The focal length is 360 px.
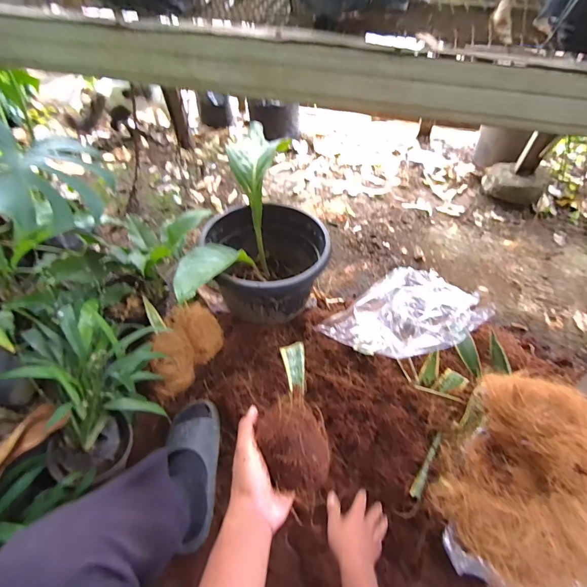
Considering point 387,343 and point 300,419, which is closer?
point 300,419

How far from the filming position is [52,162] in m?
1.439

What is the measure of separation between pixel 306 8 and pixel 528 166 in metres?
1.225

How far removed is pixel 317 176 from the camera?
1.581m

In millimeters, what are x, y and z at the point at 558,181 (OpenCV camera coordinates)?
(1090, -461, 1487)

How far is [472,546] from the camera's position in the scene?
62.5 centimetres

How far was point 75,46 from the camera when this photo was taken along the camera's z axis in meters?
0.578

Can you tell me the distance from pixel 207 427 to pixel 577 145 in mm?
1843

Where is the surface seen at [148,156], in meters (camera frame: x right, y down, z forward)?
(-0.658, -0.623, 1.645)

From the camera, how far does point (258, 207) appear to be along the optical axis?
101.4 centimetres

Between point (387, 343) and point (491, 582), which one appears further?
point (387, 343)

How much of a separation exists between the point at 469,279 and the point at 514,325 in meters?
0.208

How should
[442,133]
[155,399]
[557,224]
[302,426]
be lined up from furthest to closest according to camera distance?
1. [442,133]
2. [557,224]
3. [155,399]
4. [302,426]

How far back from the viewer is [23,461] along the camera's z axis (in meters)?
0.632

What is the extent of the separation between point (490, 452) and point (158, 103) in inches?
73.63

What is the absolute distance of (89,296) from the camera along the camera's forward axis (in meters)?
0.819

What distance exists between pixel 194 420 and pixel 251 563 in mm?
455

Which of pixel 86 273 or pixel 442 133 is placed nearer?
pixel 86 273

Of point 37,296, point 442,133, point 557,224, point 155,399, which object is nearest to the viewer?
point 37,296

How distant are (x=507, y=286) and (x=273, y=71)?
3.364 feet

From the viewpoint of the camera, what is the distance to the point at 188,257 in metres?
0.857

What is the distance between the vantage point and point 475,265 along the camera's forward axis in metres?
1.244

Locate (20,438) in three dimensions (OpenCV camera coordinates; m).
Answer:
(-0.458, 0.244, 0.607)
